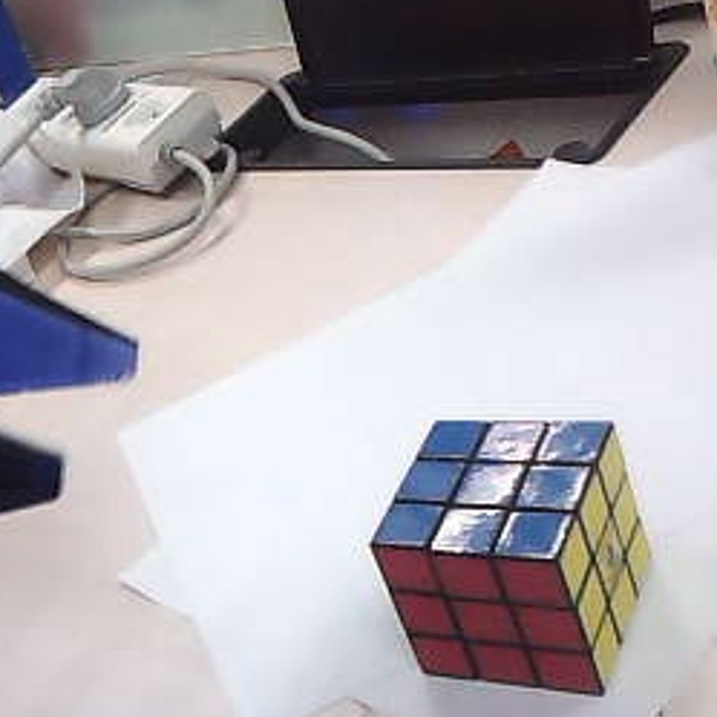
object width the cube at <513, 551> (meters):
0.087
